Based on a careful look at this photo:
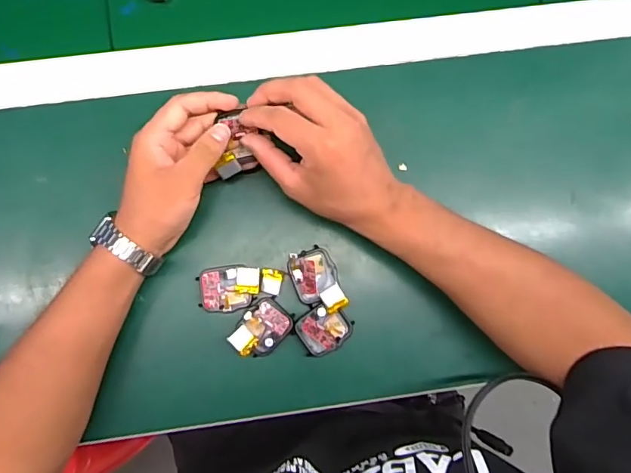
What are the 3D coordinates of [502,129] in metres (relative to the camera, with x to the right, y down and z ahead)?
(0.170, -0.098, 0.449)

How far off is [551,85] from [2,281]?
1.713 feet

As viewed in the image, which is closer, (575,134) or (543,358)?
(543,358)

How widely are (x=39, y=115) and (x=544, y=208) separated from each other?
0.456 m

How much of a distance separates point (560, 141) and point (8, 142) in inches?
19.41

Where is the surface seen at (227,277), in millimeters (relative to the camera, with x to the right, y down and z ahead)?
(-76, 35, 410)

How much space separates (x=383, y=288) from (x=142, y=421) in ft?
0.761

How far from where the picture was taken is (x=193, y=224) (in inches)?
16.27

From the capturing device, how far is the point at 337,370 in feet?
1.384

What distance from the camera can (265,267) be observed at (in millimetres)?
418

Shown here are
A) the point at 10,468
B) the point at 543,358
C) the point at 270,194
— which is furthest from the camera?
the point at 270,194

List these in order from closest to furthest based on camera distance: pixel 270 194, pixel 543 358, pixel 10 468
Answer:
1. pixel 10 468
2. pixel 543 358
3. pixel 270 194

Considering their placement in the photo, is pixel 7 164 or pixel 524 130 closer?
pixel 7 164

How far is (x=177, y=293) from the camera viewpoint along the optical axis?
1.328ft

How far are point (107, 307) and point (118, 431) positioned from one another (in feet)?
0.362

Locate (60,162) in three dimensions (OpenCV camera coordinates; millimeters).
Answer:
(-224, -65, 411)

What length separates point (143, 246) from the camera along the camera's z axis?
14.02 inches

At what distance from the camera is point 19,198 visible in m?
0.403

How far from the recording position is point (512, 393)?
59.2 cm

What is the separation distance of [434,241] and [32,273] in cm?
33.6

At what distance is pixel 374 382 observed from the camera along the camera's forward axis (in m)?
0.425

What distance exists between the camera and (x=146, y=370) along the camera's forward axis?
0.396m

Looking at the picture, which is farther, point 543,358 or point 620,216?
point 620,216
